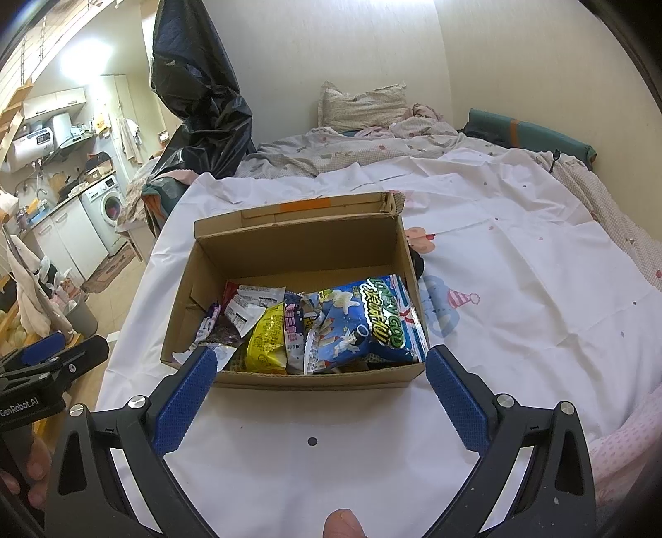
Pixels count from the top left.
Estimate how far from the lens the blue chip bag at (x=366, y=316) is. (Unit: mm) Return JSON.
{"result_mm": 214}

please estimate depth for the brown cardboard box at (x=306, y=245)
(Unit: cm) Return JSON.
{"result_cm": 34.4}

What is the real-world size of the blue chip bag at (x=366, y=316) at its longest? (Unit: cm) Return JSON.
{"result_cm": 10.3}

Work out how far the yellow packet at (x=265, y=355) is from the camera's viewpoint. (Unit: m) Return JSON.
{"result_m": 0.242}

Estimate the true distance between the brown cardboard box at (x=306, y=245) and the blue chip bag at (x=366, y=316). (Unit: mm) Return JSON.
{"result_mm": 161}

